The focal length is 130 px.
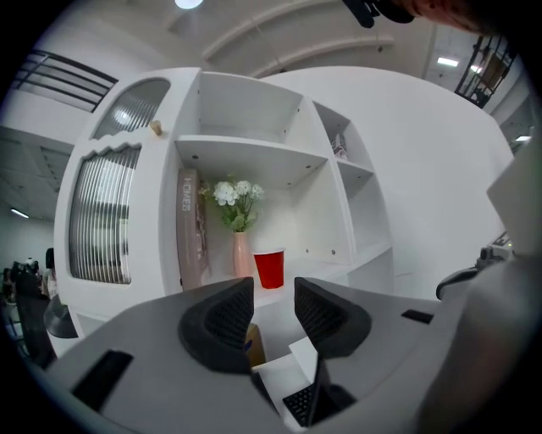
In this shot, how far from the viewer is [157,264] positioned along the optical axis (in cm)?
13.9

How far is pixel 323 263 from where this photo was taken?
37.0 centimetres

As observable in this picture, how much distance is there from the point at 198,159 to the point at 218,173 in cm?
7.8

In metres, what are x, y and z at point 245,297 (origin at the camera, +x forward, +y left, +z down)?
(0.086, 0.020, 0.061)

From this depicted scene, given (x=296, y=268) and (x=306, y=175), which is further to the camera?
(x=306, y=175)

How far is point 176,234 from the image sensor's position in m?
0.215

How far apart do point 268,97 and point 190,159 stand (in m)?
0.391

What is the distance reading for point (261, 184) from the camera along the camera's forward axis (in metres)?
0.463

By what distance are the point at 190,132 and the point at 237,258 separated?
1.323 ft

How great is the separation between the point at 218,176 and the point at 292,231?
0.340 metres

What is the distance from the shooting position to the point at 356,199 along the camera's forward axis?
1.757ft

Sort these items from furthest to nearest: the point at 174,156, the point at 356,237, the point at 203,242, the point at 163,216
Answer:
the point at 356,237
the point at 203,242
the point at 174,156
the point at 163,216

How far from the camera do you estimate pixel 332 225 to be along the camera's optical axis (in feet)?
1.143

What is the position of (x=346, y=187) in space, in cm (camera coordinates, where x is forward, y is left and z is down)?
(58.0, -37.5, -14.0)

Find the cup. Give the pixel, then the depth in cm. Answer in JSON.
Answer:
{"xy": [269, 268], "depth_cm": 24.0}

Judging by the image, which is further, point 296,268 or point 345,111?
point 345,111

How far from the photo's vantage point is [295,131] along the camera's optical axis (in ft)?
1.564

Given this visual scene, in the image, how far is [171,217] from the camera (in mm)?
198
